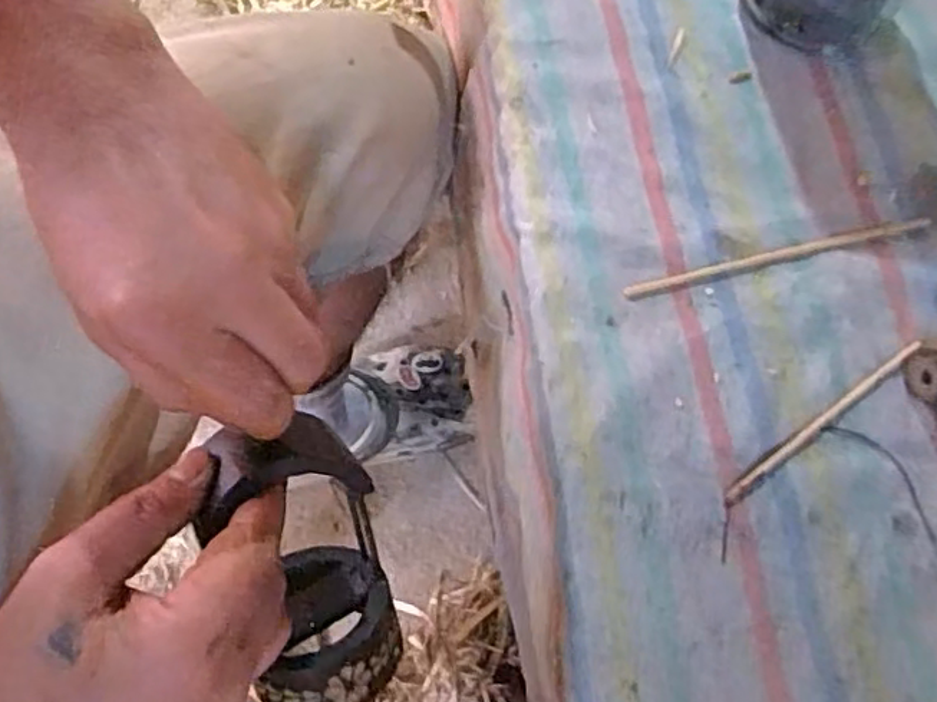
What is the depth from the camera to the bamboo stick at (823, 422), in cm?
30.9
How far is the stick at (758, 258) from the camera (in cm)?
33.4
